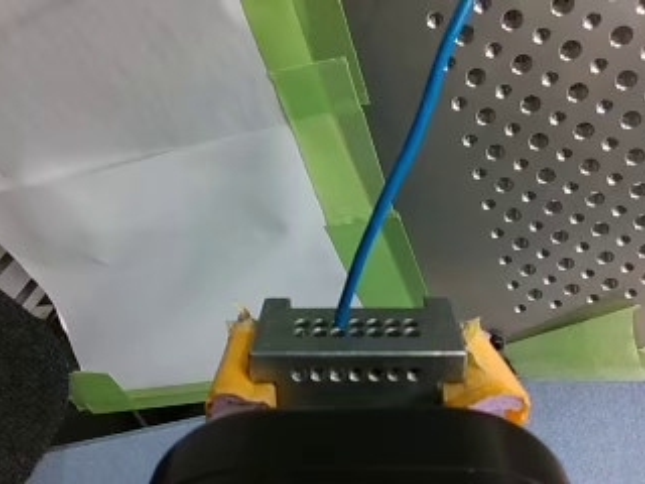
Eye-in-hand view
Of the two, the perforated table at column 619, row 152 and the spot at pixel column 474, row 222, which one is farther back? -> the spot at pixel column 474, row 222
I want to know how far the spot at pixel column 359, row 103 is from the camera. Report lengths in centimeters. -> around 29.4cm
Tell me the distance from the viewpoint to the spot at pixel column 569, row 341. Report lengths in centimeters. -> around 36.3cm
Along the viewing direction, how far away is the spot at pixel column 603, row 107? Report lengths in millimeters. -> around 275mm
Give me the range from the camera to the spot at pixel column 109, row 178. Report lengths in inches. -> around 14.7in
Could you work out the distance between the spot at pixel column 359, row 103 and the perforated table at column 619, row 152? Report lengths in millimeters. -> around 125mm
